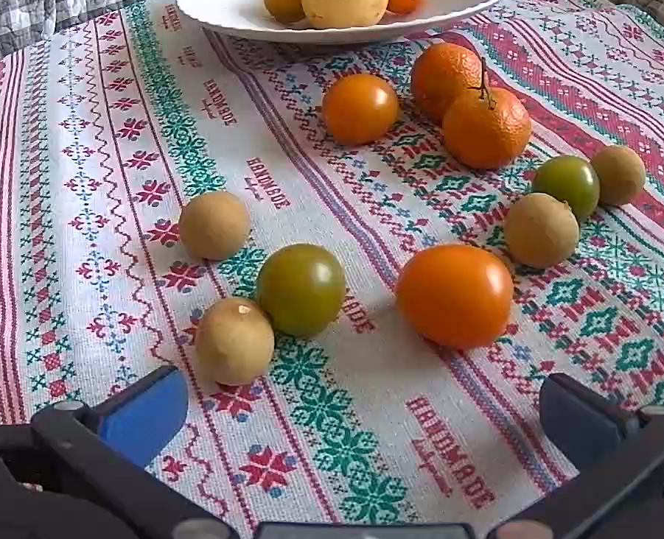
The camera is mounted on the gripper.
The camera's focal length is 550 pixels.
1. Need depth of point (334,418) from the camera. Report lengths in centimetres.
Roughly 16.4 centimetres
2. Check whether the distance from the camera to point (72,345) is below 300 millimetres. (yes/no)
Yes
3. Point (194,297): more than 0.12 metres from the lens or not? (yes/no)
Yes
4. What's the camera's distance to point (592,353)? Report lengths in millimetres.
Roughly 163 millimetres
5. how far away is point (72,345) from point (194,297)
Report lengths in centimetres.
Roughly 4.9 centimetres
